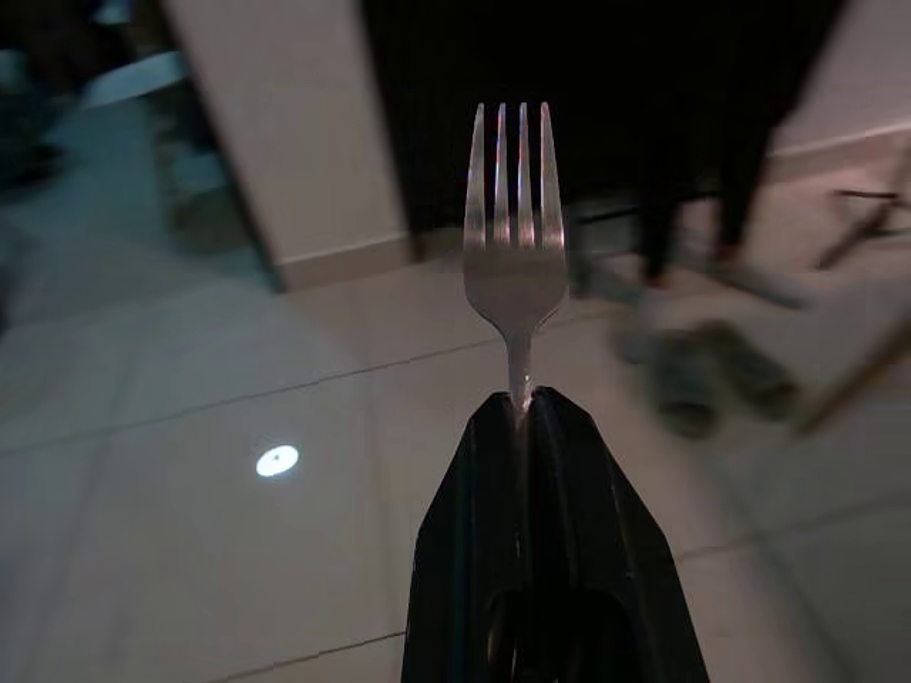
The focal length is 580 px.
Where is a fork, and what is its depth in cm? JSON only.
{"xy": [514, 266], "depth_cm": 12.3}
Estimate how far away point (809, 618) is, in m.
0.792
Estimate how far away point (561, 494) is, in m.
0.075
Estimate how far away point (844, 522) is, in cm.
84.9
